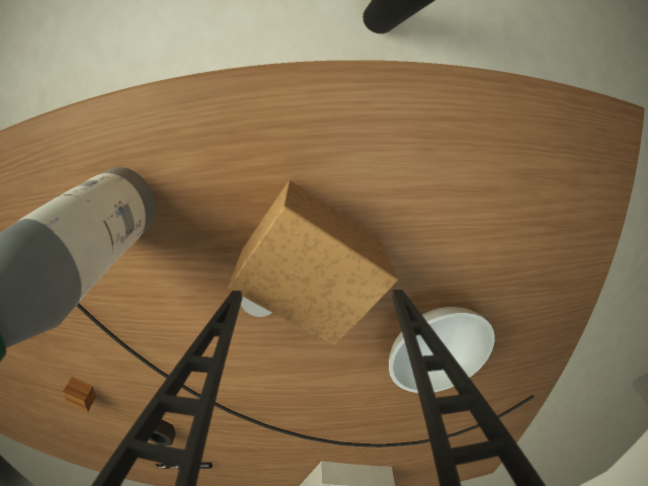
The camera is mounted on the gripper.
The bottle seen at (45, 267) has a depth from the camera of 4 in.
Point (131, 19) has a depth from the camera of 27 in.
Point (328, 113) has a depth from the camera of 7 in.
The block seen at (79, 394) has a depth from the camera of 10 in.
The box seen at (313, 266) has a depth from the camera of 6 in.
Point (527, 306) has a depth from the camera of 10 in.
